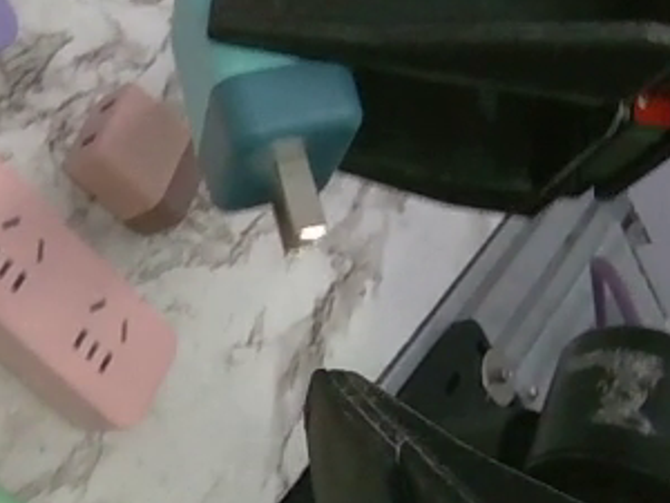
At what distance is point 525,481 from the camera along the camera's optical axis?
0.10 metres

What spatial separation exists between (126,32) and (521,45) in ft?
0.83

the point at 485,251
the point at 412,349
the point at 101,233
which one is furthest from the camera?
the point at 485,251

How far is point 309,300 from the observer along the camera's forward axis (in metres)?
0.45

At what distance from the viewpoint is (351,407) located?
0.13 metres

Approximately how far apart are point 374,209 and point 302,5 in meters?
0.32

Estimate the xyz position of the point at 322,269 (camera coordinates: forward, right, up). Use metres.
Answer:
(0.460, -0.008, -0.009)

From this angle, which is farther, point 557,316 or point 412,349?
point 557,316

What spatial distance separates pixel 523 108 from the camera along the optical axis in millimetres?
239

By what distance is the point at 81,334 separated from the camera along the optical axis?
31.5cm

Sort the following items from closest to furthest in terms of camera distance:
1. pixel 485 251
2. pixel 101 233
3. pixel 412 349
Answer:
pixel 101 233, pixel 412 349, pixel 485 251

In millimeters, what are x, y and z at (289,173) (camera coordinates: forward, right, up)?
(185, -9, 15)

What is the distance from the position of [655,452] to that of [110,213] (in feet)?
0.69

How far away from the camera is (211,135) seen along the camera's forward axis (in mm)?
186

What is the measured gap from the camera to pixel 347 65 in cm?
18.6

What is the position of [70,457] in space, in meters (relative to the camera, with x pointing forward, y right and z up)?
(0.332, -0.093, -0.073)

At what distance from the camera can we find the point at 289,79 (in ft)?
0.60

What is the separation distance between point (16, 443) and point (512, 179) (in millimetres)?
186

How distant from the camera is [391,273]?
0.50 m

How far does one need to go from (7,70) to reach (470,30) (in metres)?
0.22

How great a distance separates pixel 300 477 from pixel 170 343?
10.8 centimetres

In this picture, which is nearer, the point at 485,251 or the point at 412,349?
the point at 412,349
